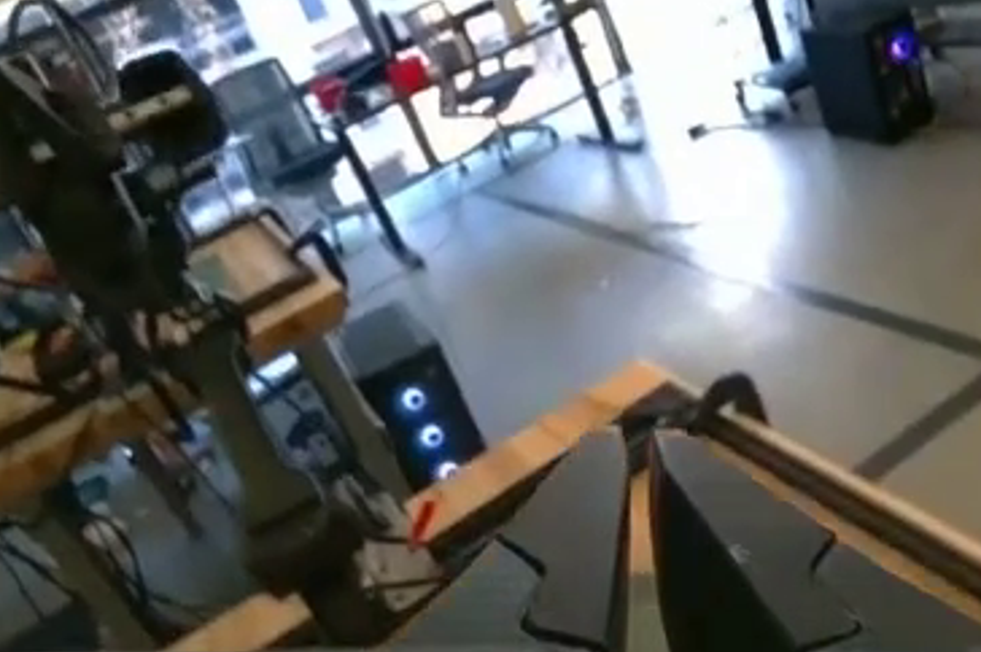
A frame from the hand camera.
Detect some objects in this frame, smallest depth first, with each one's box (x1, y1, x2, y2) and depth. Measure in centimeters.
black computer tower: [340, 304, 485, 490]; 206.5 cm
black computer tower: [803, 13, 935, 145]; 333.8 cm
black office chair: [234, 97, 350, 251]; 402.0 cm
black office chair: [407, 0, 558, 167]; 437.2 cm

